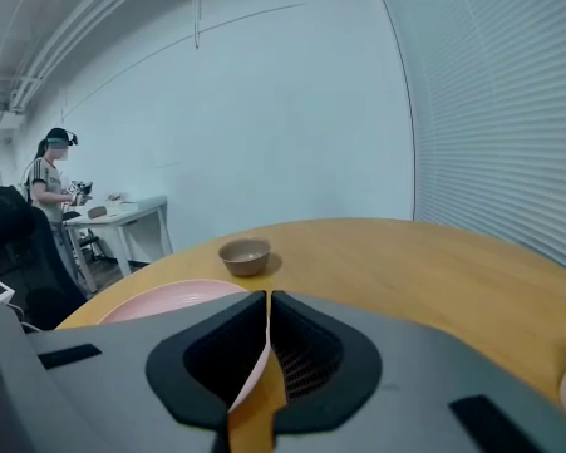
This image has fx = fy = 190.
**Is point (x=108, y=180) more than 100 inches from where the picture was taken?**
Nope

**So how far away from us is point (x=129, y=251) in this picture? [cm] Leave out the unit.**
172.3

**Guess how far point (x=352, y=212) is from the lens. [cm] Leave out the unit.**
127.4

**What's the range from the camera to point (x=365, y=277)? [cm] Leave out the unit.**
34.8

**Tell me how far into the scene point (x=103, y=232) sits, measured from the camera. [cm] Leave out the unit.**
176.5

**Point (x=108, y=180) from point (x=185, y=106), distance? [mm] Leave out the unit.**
1259

